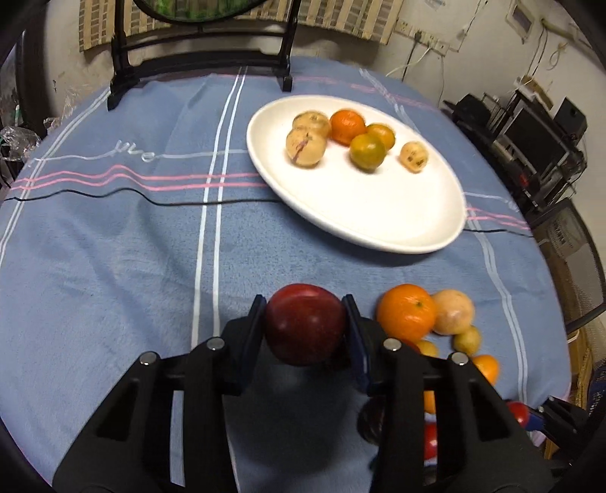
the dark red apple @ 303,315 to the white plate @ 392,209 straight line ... 6.7 inches
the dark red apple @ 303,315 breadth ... 1.5 inches
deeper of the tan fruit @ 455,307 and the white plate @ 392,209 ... the white plate
